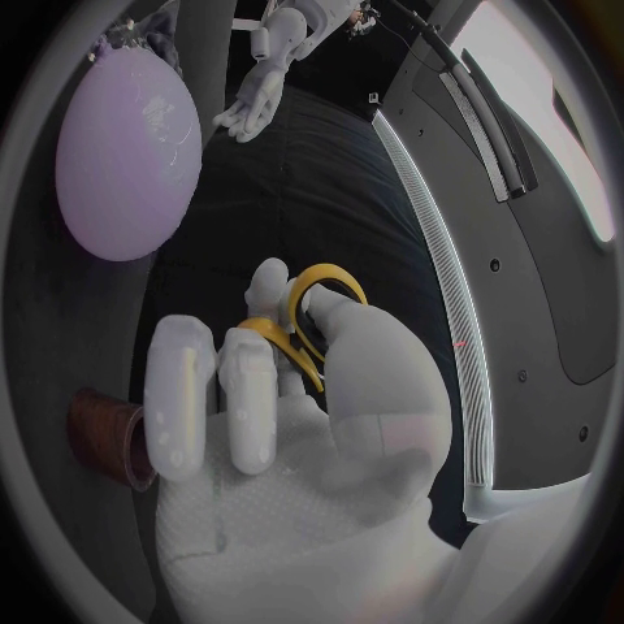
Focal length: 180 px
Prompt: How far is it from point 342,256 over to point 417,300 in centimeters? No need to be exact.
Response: 62 centimeters

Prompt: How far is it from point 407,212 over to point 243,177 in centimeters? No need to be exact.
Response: 142 centimeters

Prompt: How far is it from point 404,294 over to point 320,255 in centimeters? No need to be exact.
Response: 61 centimeters

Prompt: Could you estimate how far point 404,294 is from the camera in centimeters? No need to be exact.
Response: 103 centimeters

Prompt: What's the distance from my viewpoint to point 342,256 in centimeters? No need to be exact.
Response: 91 centimeters

